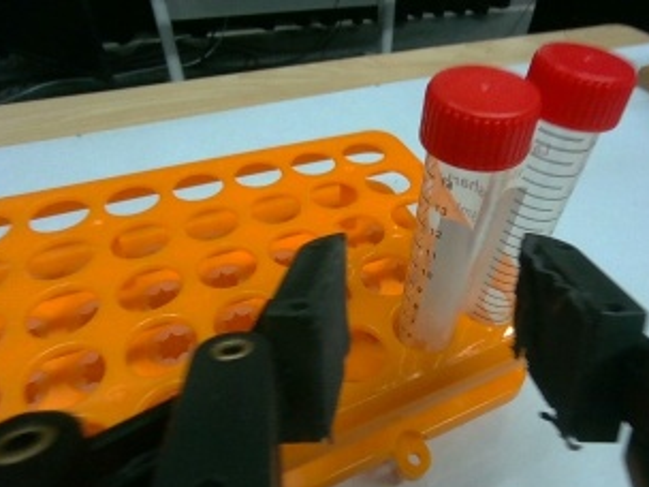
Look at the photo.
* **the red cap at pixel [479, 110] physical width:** 19 millimeters
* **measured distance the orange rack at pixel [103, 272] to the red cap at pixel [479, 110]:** 122 millimeters
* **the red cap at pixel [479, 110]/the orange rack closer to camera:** the red cap
